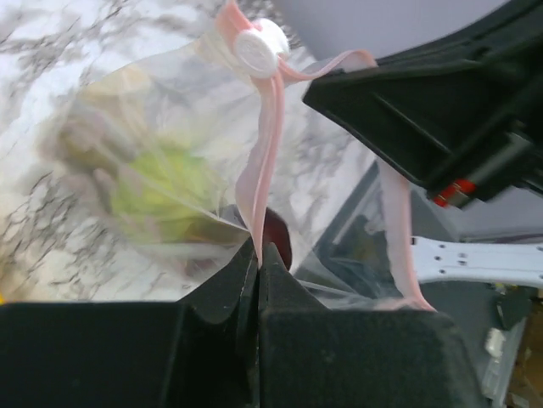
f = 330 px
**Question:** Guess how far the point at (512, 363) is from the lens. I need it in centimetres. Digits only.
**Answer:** 80.1

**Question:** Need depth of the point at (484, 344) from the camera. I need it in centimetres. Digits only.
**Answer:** 76.2

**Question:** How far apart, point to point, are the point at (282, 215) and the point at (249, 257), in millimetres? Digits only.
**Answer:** 442

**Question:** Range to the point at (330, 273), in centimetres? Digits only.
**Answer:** 58.4

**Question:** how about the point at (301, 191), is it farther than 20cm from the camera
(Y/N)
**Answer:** Y

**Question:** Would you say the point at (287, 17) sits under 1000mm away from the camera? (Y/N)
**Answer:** Y

